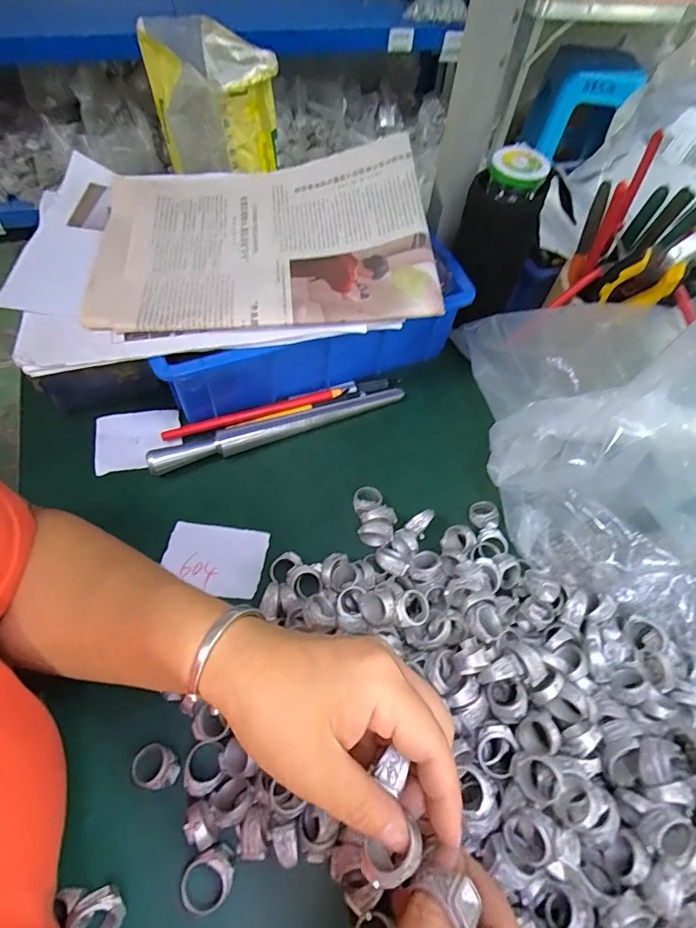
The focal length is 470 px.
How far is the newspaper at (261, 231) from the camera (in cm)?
42.2
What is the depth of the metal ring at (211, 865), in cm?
26.5
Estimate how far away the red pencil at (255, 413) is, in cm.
44.0
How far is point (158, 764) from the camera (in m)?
0.287
